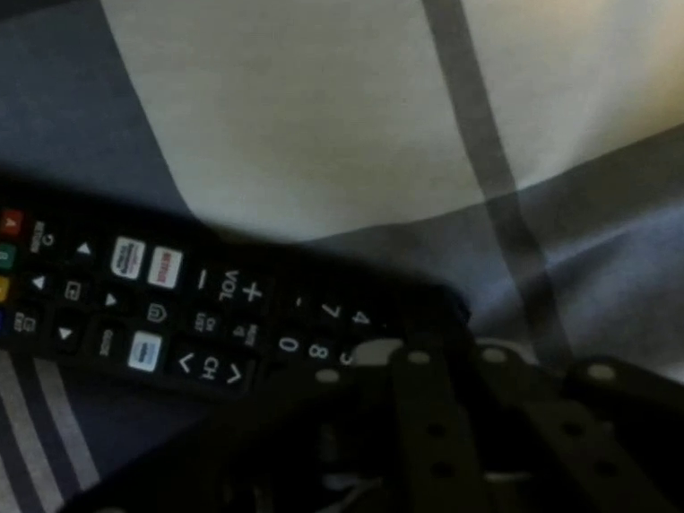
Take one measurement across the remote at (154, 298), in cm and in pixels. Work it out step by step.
Physical span ≈ 4.5 cm
Endpoints: (136, 378), (174, 216)
Span in the image = sqrt((174 - 136)^2 + (378 - 216)^2) = 166 px
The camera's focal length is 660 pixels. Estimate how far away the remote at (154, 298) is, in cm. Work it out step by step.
Distance = focal length * physical span / span in the image = 660 * 4.5 / 166 = 17.9 cm
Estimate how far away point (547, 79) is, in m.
0.168
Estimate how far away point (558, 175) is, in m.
0.170
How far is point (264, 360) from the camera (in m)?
0.179
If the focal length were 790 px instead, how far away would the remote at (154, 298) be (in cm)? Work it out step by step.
Distance = focal length * physical span / span in the image = 790 * 4.5 / 166 = 21.4 cm
